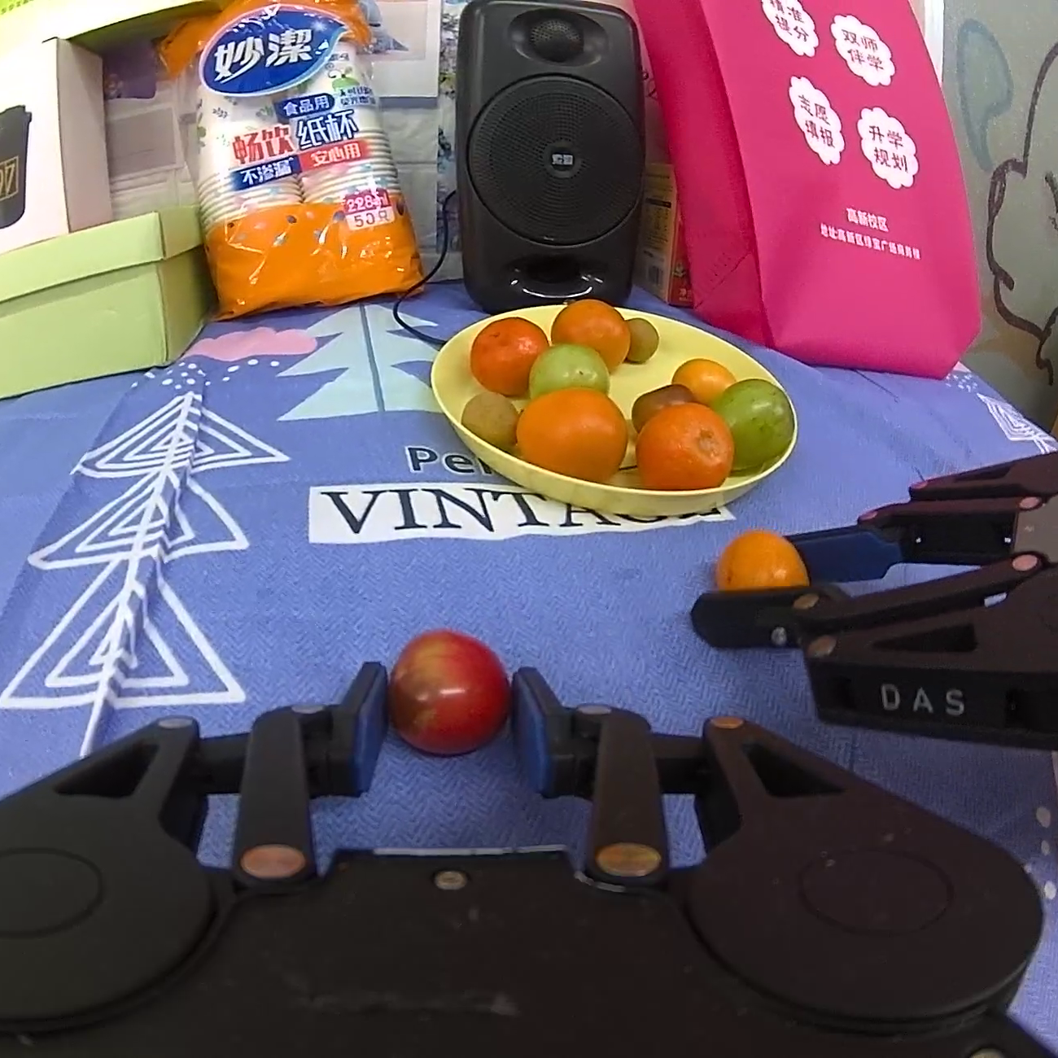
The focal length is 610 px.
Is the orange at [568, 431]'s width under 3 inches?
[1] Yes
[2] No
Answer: 1
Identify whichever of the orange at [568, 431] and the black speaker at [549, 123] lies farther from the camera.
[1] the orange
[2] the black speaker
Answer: 2
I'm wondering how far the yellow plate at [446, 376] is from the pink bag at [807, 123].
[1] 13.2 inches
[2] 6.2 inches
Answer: 1
